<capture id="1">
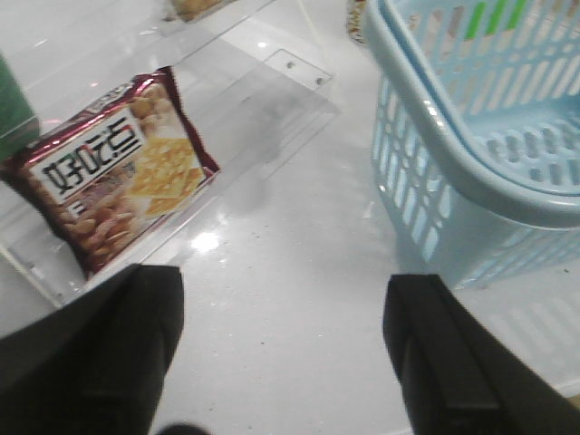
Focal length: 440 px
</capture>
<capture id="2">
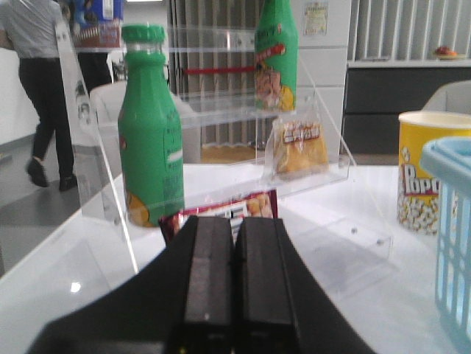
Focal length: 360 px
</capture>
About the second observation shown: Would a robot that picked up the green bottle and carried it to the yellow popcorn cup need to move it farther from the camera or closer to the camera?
farther
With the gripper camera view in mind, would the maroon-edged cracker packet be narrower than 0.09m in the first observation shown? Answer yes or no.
no
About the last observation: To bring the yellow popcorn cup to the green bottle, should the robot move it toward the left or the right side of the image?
left
